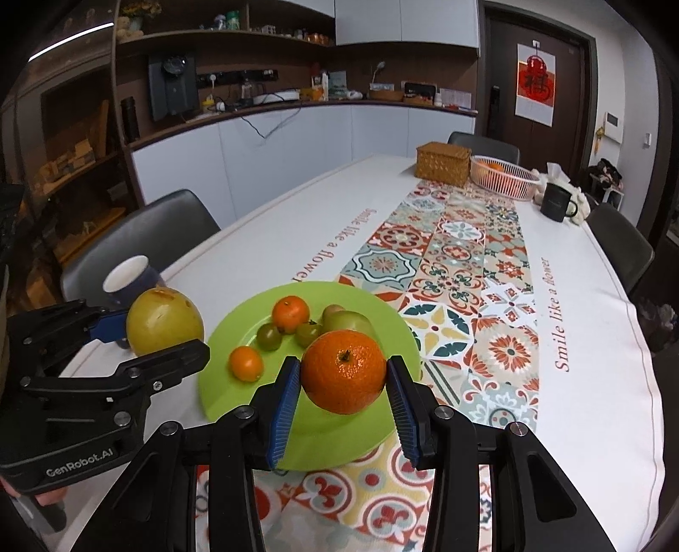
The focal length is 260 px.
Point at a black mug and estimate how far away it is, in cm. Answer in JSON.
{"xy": [557, 198], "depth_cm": 52.1}
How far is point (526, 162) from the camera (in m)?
1.588
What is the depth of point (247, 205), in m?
1.134
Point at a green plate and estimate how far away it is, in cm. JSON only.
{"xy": [324, 439], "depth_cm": 18.9}
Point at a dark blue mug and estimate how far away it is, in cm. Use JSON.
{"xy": [119, 282], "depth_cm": 26.0}
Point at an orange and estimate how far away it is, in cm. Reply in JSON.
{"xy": [343, 364], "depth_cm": 10.8}
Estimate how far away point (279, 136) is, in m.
1.132
